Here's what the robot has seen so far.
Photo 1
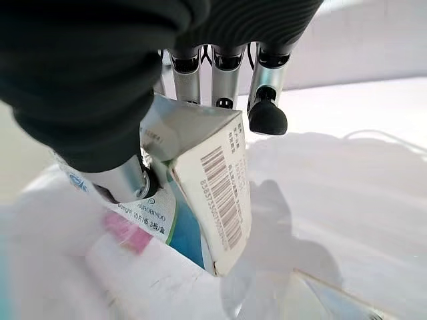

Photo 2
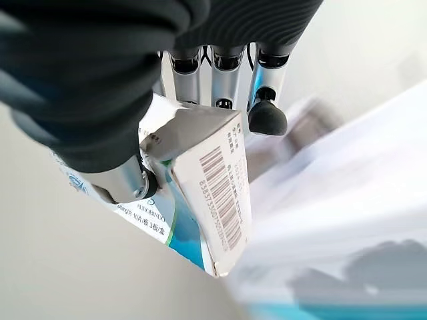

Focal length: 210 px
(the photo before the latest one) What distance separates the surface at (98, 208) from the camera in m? 0.264 m.
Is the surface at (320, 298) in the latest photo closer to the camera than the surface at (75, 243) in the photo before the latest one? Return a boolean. False
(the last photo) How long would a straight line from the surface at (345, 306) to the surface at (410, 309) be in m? 0.088 m.
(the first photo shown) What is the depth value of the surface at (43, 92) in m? 0.038 m.
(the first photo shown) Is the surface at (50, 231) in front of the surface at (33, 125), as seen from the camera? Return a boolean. False
